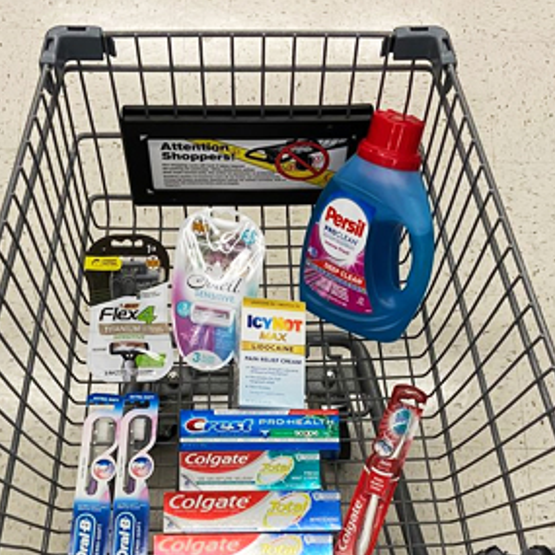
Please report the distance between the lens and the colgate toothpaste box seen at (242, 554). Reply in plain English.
Estimated at 92.8 centimetres.

